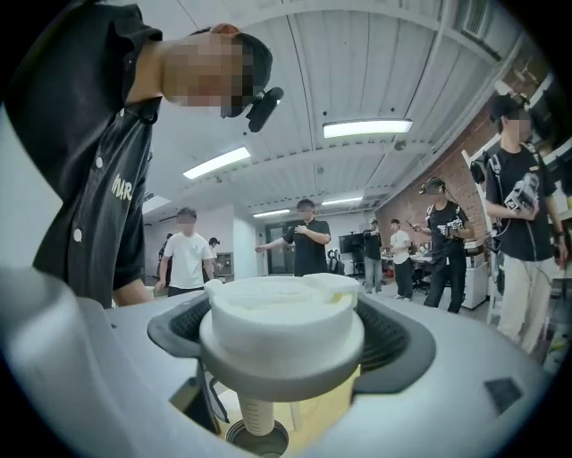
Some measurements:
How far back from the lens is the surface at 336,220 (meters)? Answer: 5.189
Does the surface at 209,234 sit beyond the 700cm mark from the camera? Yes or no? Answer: No.
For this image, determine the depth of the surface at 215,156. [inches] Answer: 65.3
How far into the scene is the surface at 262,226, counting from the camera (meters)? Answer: 5.569
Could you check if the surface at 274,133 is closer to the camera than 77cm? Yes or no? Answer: No.
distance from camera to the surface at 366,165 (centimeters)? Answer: 265.1
